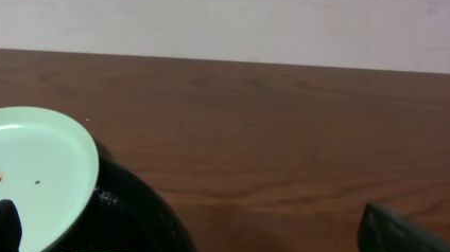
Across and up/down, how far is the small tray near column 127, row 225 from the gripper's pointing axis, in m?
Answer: 0.049 to the left and 0.140 down
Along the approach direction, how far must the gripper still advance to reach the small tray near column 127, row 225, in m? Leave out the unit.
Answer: 0.150
